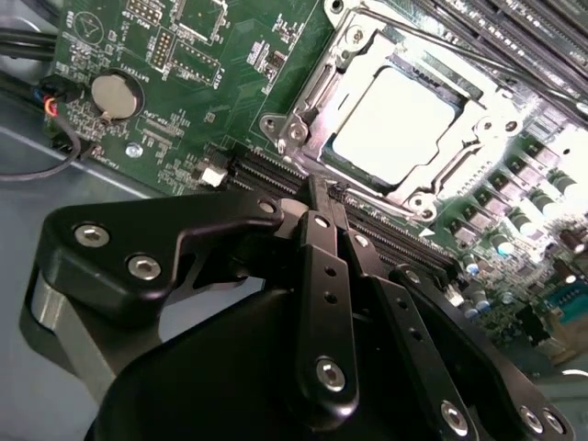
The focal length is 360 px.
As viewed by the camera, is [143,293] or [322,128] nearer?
[143,293]

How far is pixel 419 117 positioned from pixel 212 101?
9.1 centimetres

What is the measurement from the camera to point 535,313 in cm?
21.8

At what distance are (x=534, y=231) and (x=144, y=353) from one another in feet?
0.631

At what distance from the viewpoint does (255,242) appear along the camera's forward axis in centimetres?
10.5

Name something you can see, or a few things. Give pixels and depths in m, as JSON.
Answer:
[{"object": "cpu cover", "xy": [317, 86], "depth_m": 0.152}]

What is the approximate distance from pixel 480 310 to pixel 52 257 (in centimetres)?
22.4

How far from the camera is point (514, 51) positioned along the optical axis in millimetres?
144

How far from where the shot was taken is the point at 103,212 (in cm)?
7.8

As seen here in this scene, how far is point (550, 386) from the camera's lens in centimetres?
19.0

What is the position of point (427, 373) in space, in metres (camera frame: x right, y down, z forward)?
(0.027, 0.031, 0.073)

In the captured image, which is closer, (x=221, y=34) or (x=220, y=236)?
(x=220, y=236)

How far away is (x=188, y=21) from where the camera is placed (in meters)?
0.147

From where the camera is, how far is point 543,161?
16.3 cm

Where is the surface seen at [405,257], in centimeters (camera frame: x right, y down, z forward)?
(6.4, 2.2, 20.6)

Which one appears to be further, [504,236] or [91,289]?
[504,236]

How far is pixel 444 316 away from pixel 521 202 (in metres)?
0.115

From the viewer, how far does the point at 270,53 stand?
0.497 feet
